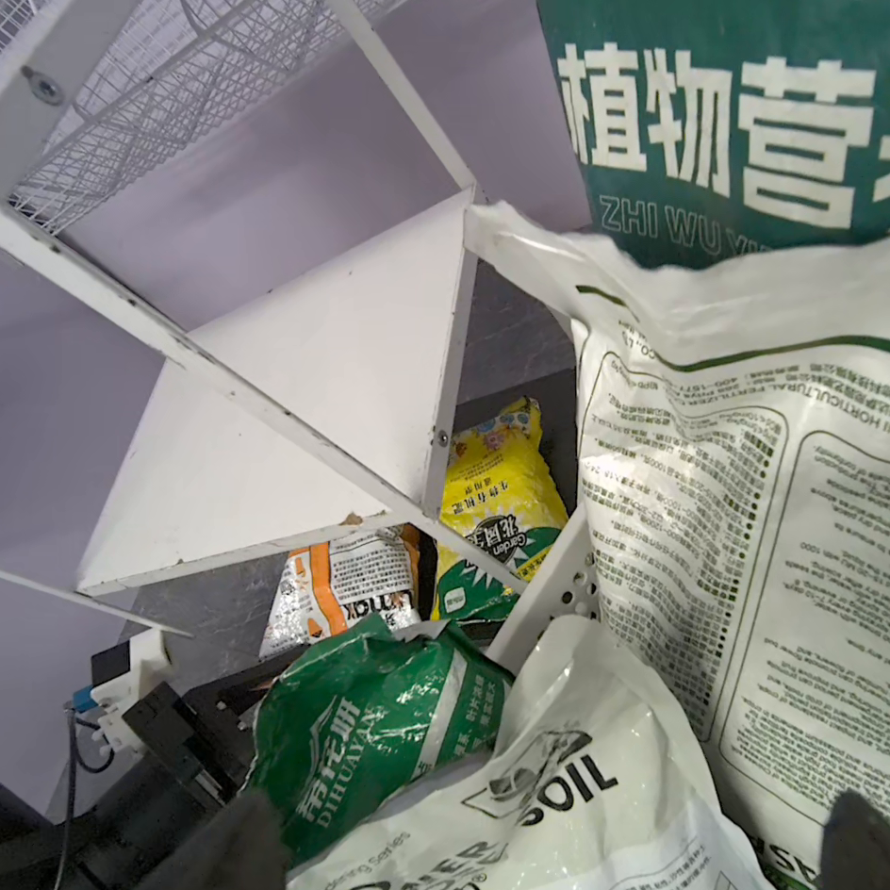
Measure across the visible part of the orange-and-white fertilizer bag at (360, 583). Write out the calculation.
Actual span ≈ 10.6 cm
Edge pixels: (271, 605), (414, 571)
Apparent span = √((414 − 271)² + (605 − 571)²) = 147 px
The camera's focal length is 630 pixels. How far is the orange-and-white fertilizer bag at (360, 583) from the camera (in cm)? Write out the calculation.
Distance from the camera = focal length × actual span ÷ apparent span = 630 × 10.6 ÷ 147 = 45.4 cm
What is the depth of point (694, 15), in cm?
14.7
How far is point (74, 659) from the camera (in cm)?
70.9
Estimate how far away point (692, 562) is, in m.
0.204
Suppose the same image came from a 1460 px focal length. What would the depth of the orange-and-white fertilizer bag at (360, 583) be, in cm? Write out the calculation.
Distance from the camera = focal length × actual span ÷ apparent span = 1460 × 10.6 ÷ 147 = 105.3 cm
